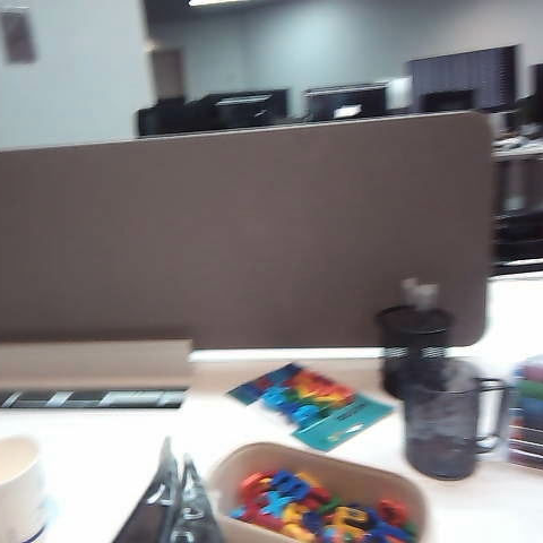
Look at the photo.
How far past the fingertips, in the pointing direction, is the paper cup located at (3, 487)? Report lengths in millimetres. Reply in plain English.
Looks like 201 millimetres.
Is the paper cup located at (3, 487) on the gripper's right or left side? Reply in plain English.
For the paper cup located at (3, 487), it's left.
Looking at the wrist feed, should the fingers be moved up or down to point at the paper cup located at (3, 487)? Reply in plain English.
The gripper should go down.
